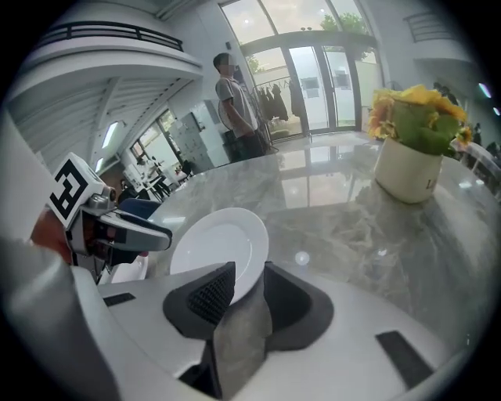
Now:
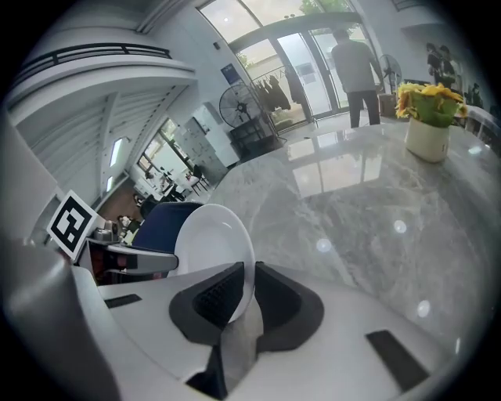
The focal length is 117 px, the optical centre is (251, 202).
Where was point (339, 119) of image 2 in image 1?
[334, 137]
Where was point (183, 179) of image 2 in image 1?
[172, 173]
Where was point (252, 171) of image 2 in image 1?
[203, 183]
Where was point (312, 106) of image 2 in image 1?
[310, 121]
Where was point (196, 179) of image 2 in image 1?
[184, 175]
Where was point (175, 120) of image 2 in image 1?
[174, 112]
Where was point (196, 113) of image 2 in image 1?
[195, 109]
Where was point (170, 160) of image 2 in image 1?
[163, 150]
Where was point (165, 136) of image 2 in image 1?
[162, 126]
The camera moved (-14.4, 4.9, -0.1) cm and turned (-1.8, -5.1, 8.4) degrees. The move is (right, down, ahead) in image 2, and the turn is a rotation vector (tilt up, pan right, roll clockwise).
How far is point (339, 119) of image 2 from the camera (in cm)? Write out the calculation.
Same point in image 1: (334, 137)
Lens distortion: too large to triangulate
Estimated depth ≈ 202.4 cm
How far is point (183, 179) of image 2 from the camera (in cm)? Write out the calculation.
Same point in image 1: (172, 173)
Lens distortion: too large to triangulate
Estimated depth ≈ 383.9 cm
